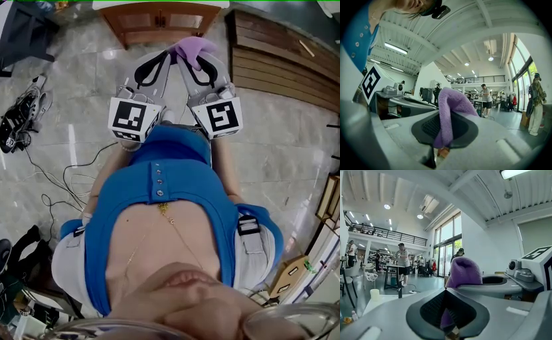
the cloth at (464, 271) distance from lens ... 0.12 m
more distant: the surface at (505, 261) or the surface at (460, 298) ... the surface at (505, 261)
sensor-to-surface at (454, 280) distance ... 0.12 m
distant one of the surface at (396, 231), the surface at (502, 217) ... the surface at (396, 231)
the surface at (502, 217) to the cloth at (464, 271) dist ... 3.12 m
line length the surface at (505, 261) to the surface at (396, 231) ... 7.62 m
